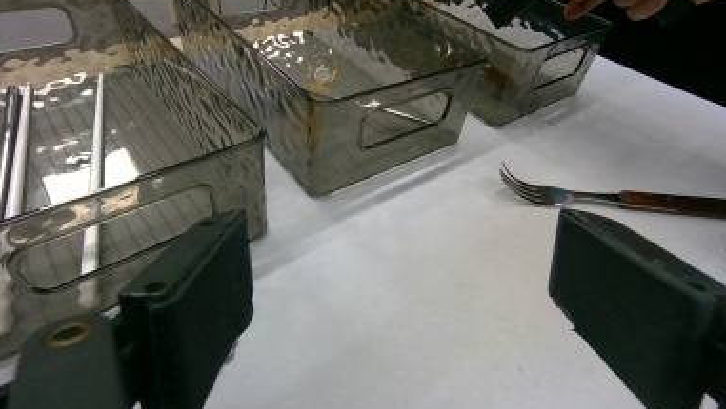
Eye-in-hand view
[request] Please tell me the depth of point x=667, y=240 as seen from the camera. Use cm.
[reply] Somewhere near 29.6 centimetres.
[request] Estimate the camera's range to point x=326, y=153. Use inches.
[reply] The depth is 10.5 inches.
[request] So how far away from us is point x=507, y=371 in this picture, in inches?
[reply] It's about 8.3 inches away.
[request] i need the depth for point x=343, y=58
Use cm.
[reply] 45.5 centimetres or so.
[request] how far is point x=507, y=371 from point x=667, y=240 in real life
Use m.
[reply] Just about 0.181 metres.
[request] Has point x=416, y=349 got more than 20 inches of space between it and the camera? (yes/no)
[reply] no
